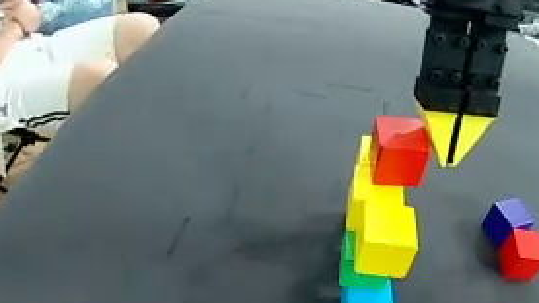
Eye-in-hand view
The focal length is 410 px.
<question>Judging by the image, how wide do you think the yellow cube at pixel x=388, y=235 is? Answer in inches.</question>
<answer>1.3 inches</answer>
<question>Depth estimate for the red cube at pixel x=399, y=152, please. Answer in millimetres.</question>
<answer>231 millimetres</answer>
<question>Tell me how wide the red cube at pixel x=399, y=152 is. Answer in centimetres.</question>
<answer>3.5 centimetres</answer>
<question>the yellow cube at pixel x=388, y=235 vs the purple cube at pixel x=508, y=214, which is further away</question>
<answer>the purple cube</answer>
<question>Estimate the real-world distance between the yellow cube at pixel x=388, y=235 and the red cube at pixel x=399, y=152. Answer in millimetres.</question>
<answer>48 millimetres</answer>
